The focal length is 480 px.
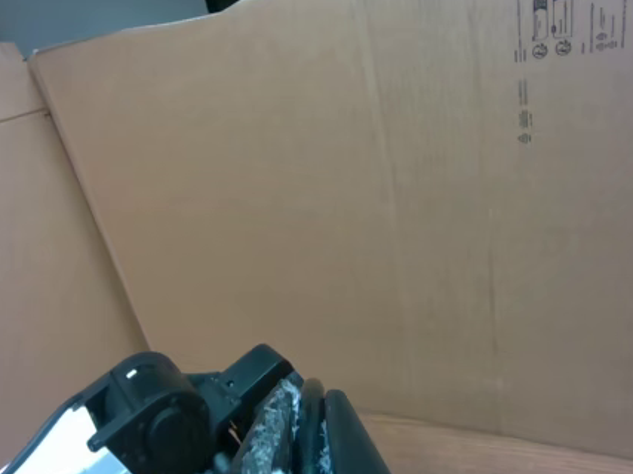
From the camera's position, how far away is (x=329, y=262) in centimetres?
81.6

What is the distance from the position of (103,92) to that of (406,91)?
569 millimetres

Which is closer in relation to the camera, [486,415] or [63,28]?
[486,415]

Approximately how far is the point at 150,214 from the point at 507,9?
727mm

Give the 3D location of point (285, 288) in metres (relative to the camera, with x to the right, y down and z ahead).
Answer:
(-0.057, 0.094, 0.891)

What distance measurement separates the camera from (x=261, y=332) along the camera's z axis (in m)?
0.979

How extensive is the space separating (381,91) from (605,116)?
0.881 feet

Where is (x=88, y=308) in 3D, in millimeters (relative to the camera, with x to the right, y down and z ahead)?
(-535, 169, 1127)

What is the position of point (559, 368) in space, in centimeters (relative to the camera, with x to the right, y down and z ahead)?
(36.4, 19.6, 71.4)

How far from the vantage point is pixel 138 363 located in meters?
0.367

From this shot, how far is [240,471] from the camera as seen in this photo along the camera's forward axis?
6.4cm

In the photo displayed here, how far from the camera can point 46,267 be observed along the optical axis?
103.7cm

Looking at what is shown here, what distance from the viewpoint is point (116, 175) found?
959 millimetres

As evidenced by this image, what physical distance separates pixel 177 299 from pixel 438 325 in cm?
57.5

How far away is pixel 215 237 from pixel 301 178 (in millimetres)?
243

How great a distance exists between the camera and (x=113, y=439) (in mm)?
303

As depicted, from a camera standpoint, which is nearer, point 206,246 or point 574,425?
point 574,425

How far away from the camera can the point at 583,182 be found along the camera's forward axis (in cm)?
58.3

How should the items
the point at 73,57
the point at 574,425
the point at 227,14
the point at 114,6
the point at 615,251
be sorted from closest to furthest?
the point at 615,251 < the point at 227,14 < the point at 574,425 < the point at 73,57 < the point at 114,6

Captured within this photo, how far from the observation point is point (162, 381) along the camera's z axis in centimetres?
34.3

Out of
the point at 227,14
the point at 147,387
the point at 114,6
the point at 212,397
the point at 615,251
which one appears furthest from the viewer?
the point at 114,6

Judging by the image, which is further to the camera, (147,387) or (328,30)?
(328,30)

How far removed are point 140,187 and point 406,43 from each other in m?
0.590
